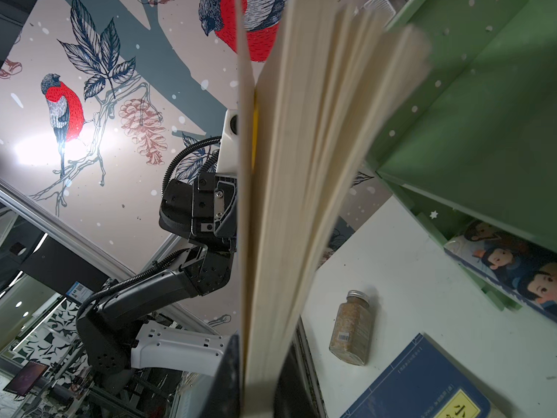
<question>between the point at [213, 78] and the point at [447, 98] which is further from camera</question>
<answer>the point at [213, 78]</answer>
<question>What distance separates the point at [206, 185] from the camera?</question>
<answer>281 millimetres</answer>
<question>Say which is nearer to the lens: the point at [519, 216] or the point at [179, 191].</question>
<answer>the point at [519, 216]</answer>
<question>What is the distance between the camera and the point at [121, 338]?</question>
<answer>399 millimetres</answer>
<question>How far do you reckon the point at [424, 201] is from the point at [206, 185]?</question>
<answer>248 millimetres</answer>
